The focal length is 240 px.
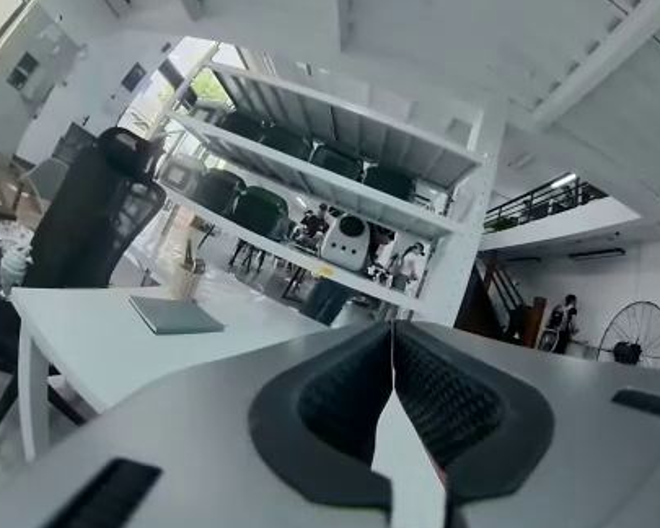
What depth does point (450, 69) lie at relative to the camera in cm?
164.1

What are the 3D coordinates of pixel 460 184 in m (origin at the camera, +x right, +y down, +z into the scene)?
(0.978, -0.579, 1.625)

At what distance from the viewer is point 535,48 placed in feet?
3.205

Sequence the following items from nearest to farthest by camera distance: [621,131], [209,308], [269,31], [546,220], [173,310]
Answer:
1. [173,310]
2. [209,308]
3. [621,131]
4. [269,31]
5. [546,220]

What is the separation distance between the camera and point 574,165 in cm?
156.9

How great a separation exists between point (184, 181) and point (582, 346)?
5965mm

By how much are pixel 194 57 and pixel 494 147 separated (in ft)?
22.207

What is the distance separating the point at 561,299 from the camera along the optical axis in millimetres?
3925

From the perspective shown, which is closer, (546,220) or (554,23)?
(554,23)

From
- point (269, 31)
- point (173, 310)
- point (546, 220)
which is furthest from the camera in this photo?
point (546, 220)

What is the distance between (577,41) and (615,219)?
118.44 inches

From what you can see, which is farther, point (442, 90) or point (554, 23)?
point (442, 90)

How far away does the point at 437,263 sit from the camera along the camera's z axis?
1.616 m

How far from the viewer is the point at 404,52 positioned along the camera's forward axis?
67.56 inches

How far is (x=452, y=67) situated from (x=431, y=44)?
31.0cm

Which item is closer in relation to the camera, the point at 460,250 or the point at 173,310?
the point at 173,310

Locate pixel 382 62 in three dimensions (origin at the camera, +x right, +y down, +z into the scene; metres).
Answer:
(0.408, -1.910, 1.830)

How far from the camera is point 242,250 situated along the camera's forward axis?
4.931 m

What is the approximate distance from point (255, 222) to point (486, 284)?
230.04 inches

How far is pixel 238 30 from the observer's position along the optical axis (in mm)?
2127

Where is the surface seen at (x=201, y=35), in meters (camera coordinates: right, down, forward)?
(-1.872, -2.716, 2.284)

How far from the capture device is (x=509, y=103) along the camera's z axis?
161.0cm

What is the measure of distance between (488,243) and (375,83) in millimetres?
5610
